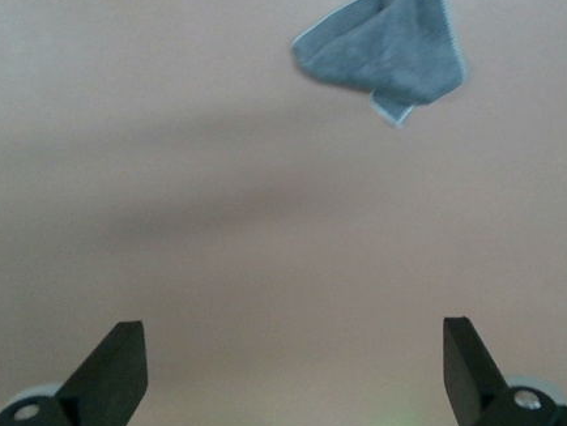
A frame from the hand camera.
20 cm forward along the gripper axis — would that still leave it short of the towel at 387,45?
yep
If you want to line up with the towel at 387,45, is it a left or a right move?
right
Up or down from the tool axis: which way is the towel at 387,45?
up
